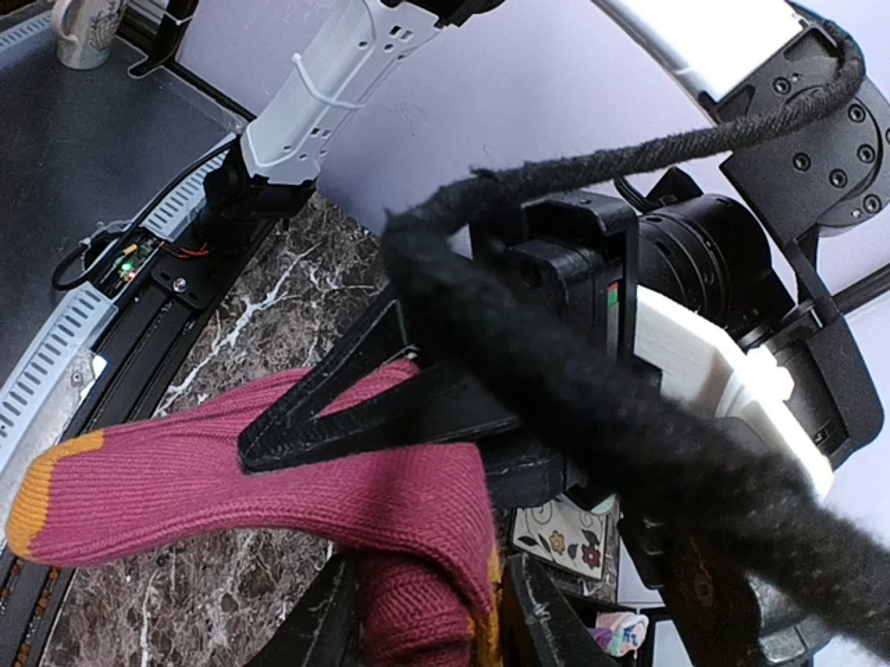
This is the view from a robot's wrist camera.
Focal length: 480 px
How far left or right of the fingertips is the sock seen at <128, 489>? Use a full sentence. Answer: The side offset from the fingertips to the sock seen at <128, 489> works out to 0.066 meters left.
